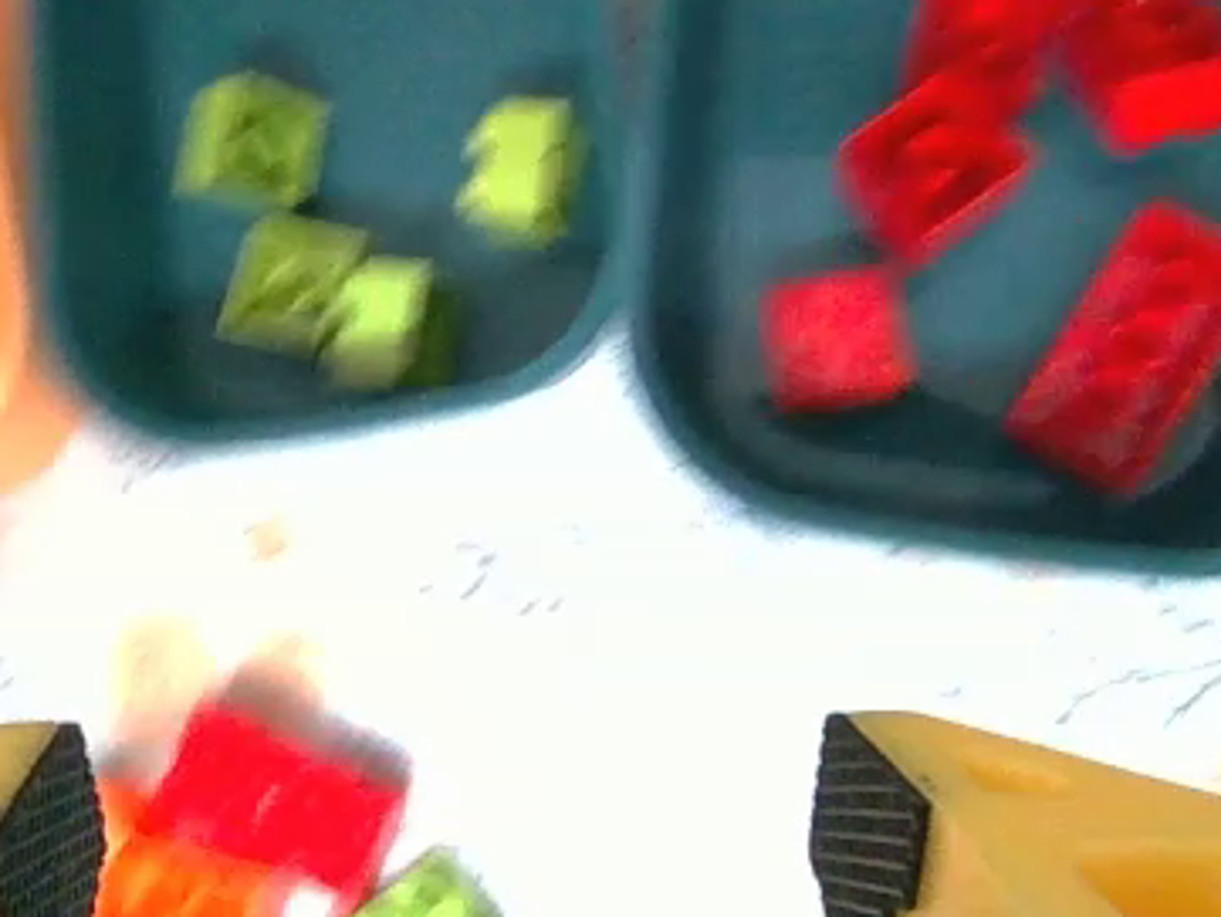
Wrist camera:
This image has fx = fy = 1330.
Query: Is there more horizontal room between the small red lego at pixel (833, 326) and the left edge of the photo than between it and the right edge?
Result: Yes
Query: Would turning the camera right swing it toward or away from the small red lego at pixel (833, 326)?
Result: Toward
